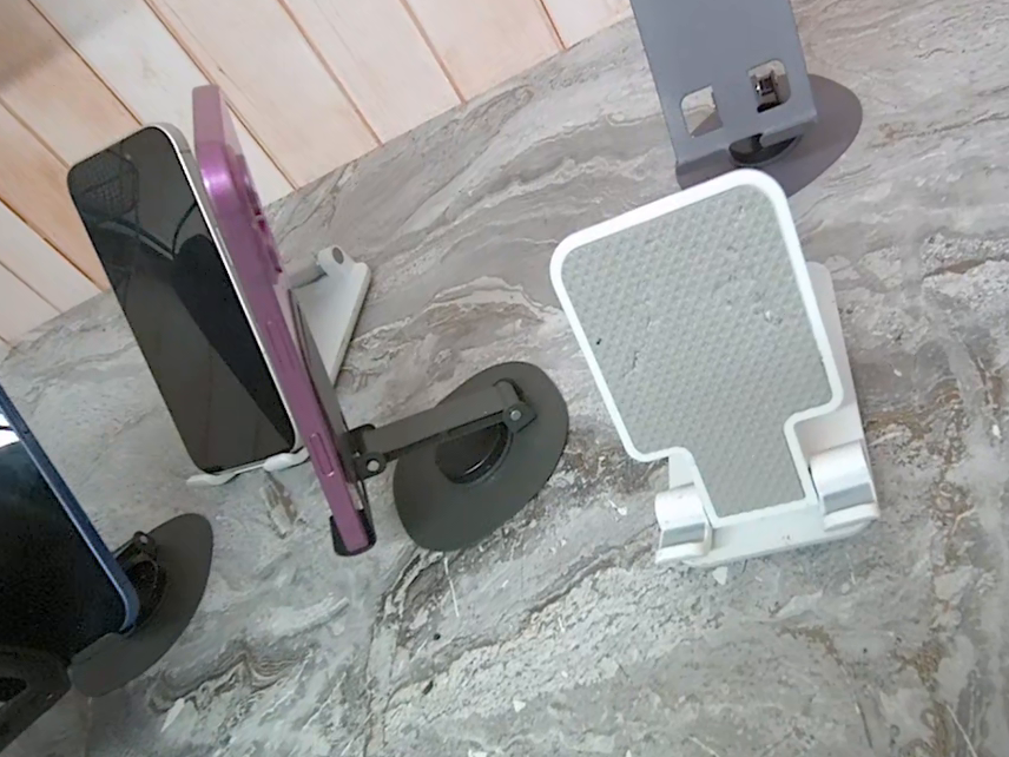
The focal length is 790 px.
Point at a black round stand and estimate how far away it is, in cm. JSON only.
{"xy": [171, 555], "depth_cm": 39.1}
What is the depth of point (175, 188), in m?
0.344
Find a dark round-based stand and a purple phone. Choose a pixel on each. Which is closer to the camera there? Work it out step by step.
Dark round-based stand: pixel (470, 478), depth ≈ 32.3 cm
Purple phone: pixel (226, 188), depth ≈ 20.8 cm
Compare the depths: 20.8 < 32.3
Closer to the camera: purple phone
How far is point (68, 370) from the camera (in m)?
0.580
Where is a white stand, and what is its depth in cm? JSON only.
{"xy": [329, 290], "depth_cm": 44.6}
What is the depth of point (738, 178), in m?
0.196
